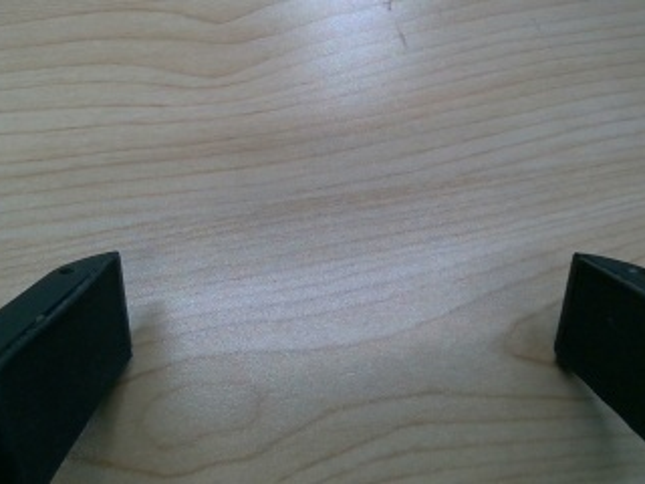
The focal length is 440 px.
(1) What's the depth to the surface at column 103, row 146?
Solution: 12.0 centimeters
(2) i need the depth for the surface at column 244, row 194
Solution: 11.5 centimeters
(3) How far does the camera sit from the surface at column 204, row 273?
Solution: 10.5 centimeters
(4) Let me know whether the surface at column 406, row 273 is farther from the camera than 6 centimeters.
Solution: yes
